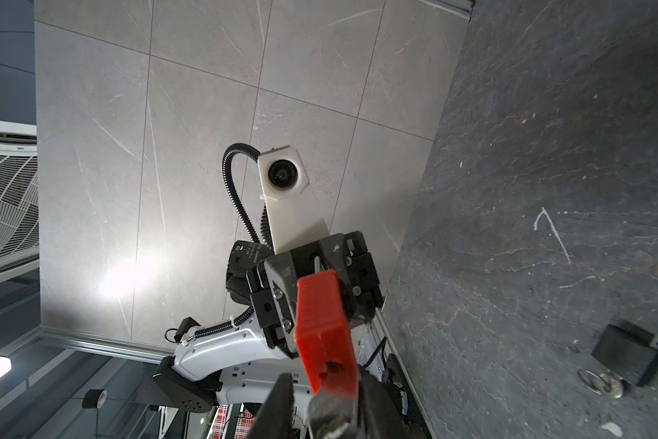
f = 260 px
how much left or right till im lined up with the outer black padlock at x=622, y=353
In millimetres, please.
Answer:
Best guess: 224 mm right.
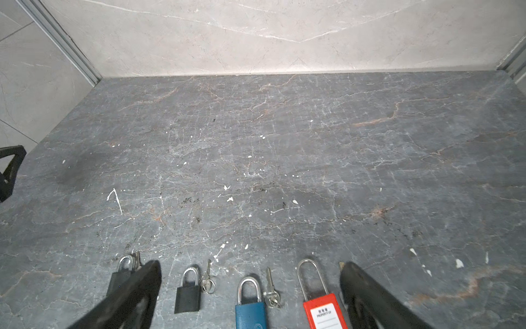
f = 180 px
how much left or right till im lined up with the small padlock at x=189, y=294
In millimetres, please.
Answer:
Best guess: 82 mm left.
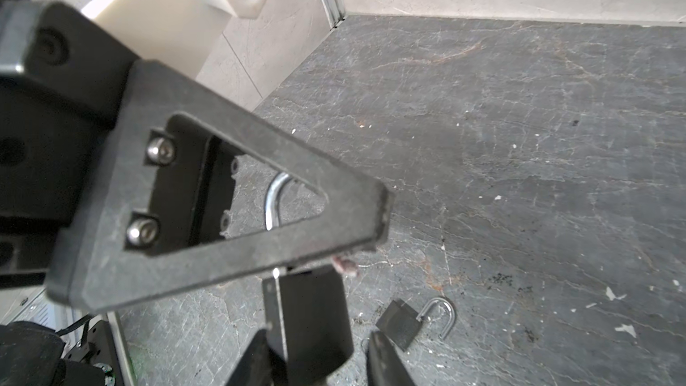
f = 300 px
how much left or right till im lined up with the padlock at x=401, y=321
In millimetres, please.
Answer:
Best guess: 75 mm right.
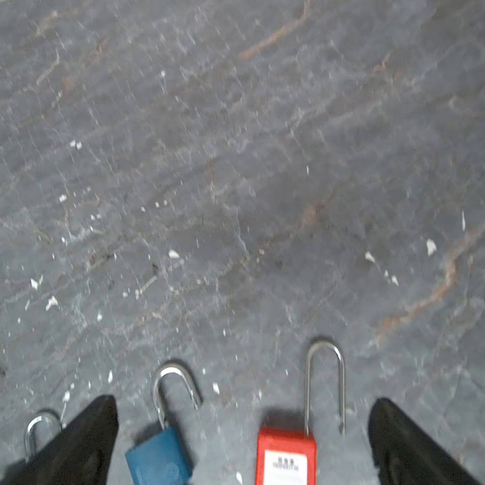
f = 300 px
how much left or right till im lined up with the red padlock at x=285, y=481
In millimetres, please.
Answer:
Best guess: 27 mm right.
